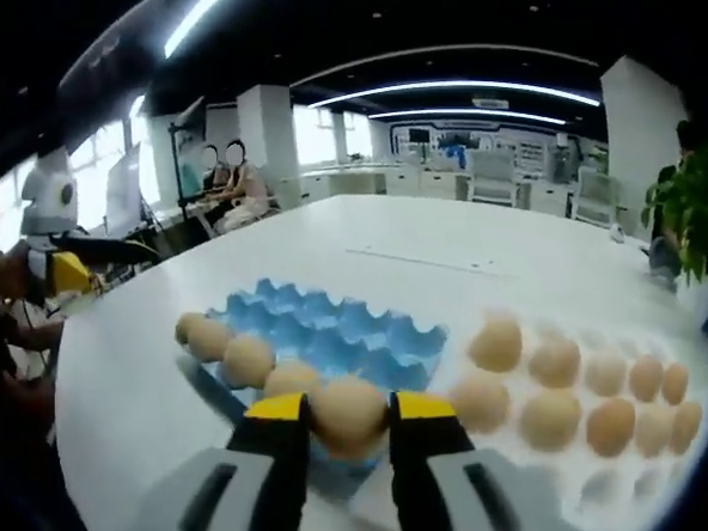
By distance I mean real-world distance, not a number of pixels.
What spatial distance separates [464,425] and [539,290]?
0.270 metres

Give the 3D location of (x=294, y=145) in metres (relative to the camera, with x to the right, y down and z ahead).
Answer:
(-1.086, -2.248, 4.215)

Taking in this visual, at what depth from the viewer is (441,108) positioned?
524.6 centimetres

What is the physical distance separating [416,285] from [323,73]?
4502 millimetres

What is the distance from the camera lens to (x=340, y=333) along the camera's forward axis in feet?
0.670

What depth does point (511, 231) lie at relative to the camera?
1.739 feet

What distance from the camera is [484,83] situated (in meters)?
3.199

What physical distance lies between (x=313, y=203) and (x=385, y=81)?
4659mm

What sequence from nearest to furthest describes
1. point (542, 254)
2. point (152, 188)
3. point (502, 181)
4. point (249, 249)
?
point (542, 254) → point (249, 249) → point (502, 181) → point (152, 188)

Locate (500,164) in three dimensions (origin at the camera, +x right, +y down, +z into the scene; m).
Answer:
(1.349, -0.949, 1.907)

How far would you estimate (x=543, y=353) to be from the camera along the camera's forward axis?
0.135 meters

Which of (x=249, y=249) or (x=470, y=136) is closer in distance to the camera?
(x=249, y=249)

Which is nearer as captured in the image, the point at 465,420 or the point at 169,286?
the point at 465,420

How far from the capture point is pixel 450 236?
51.2 centimetres

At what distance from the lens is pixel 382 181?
375.9 cm

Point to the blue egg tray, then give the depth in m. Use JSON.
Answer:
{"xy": [323, 334], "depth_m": 0.204}

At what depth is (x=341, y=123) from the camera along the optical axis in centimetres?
580.5

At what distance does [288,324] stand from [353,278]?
158 mm
